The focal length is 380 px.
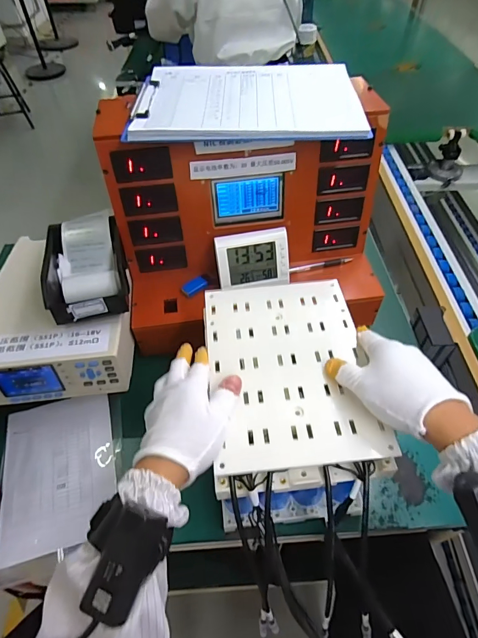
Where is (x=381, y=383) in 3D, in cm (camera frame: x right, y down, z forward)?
(13.0, 5.9, 35.3)

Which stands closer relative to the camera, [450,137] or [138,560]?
[138,560]

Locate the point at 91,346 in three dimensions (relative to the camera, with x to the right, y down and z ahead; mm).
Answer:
(-196, 36, 512)

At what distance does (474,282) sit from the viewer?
127.8 centimetres

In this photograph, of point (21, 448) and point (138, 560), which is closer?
point (138, 560)

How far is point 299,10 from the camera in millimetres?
1218

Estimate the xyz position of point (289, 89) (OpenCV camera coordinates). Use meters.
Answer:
(0.072, -0.329, 0.552)

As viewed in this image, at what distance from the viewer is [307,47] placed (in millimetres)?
1566

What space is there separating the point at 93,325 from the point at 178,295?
14.0 centimetres

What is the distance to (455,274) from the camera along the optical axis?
755 mm

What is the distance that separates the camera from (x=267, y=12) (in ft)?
3.794

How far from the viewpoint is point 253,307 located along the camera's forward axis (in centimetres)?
48.1

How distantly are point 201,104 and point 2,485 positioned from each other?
1.912ft

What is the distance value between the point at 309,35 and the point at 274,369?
1.659 meters

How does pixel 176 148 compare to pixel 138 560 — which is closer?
pixel 138 560

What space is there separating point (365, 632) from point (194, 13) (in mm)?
1455

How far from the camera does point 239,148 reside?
0.530 meters

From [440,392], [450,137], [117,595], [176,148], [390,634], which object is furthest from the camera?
[450,137]

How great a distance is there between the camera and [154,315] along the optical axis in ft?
1.964

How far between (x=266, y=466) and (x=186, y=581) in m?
0.550

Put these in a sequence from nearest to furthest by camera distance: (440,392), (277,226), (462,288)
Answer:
1. (440,392)
2. (277,226)
3. (462,288)

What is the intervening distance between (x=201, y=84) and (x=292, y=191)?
0.676 feet

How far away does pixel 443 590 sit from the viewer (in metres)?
0.537
